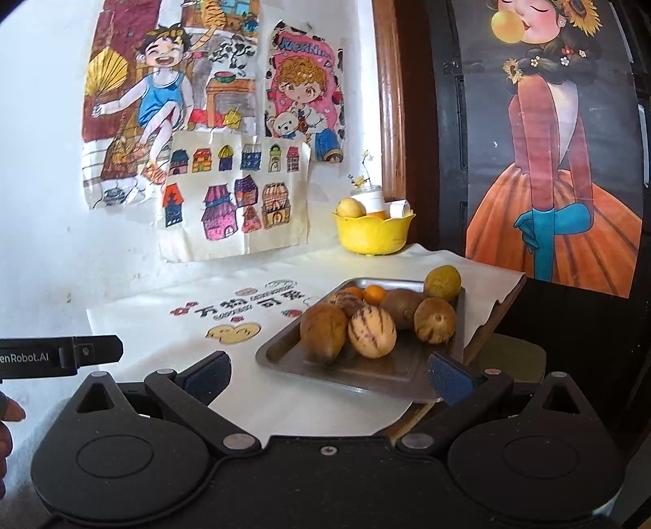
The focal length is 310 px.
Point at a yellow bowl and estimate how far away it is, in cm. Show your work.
Location: (367, 236)
Edges: (338, 234), (407, 233)
Size in pixels = sqrt((407 - 338)**2 + (234 - 233)**2) = 69 px
Real size ~ 16.3 cm
Distance from the camera = focal length * real size / size in pixels = 310 * 16.3 / 69 = 73.2 cm
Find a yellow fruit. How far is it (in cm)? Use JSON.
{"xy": [442, 283], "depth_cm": 40.3}
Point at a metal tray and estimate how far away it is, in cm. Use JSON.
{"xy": [398, 375], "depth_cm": 27.8}
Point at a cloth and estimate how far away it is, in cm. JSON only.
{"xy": [161, 327], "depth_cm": 38.2}
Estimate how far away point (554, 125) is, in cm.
60.9
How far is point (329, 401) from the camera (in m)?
0.250
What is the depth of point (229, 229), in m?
0.601
